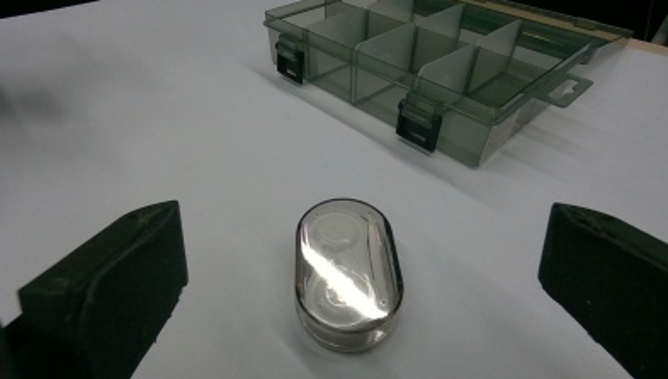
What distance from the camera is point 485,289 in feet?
0.511

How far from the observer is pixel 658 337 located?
0.064 meters

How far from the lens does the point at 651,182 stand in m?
0.205

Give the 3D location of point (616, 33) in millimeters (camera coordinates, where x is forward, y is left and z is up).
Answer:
(339, -258, 143)

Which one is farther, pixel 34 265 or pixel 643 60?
pixel 643 60

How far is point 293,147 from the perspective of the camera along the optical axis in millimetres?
225

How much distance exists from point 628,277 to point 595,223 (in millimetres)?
12

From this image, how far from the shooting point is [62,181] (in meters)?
0.201

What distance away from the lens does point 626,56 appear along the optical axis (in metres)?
0.324

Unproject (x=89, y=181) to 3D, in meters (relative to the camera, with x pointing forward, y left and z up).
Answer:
(0.201, 0.135, 0.005)

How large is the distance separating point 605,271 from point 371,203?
124mm

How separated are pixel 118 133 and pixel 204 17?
214 millimetres

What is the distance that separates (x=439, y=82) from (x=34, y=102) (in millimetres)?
282

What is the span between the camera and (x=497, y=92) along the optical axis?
26.8 cm

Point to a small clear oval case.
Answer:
(345, 274)

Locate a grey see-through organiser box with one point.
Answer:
(447, 60)

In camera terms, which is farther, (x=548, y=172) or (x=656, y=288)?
(x=548, y=172)

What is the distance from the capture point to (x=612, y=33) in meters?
0.342

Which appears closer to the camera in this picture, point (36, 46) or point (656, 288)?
point (656, 288)
